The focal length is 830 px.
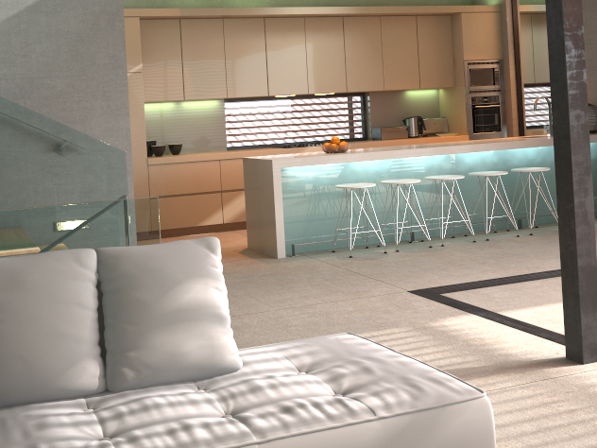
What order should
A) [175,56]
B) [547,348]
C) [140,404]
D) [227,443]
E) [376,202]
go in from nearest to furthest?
[227,443]
[140,404]
[547,348]
[376,202]
[175,56]

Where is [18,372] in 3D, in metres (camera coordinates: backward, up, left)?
(-2.78, -0.49, 0.92)

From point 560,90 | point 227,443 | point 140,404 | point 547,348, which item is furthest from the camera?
point 547,348

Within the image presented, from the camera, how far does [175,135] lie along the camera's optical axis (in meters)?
9.90

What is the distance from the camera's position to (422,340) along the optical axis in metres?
4.85

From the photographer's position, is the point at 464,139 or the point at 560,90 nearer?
the point at 560,90

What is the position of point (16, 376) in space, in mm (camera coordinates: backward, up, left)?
(-2777, -498, 926)

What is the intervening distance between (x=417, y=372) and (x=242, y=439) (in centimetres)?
76

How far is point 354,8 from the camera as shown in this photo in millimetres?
9986

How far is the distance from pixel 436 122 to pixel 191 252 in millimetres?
8443

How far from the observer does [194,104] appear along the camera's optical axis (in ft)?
32.6

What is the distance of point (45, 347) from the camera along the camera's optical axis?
9.23ft

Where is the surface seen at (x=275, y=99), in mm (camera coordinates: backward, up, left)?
(-10488, 1569, 290)

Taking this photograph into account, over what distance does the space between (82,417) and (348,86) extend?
8.07m

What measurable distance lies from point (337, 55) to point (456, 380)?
25.5ft

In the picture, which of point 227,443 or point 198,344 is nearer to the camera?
point 227,443

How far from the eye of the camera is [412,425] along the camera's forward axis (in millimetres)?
2646

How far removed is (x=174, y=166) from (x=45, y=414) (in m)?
6.72

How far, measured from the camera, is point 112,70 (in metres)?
6.91

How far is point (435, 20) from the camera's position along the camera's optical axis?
1071 cm

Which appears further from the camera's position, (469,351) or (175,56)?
(175,56)

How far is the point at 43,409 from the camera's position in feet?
9.13

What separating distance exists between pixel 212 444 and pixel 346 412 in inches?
17.1
